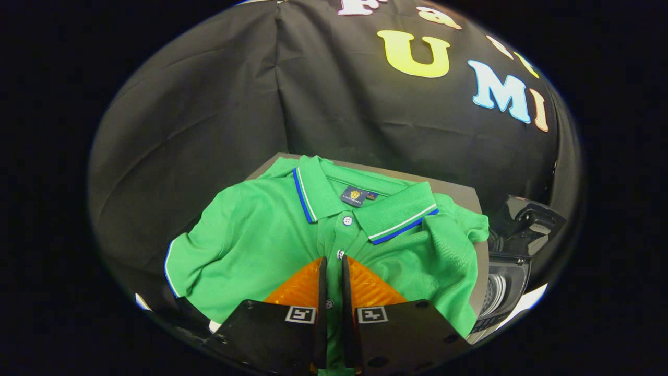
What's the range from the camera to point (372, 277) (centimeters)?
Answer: Somewhere near 10.2 centimeters.
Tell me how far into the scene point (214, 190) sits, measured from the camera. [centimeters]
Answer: I'd say 47.8 centimeters.
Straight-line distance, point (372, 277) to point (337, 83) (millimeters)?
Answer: ~729 millimeters
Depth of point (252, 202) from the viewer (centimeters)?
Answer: Estimated at 19.2 centimeters.
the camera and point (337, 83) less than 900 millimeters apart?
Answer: Yep
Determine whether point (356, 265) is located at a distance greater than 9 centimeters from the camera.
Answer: Yep
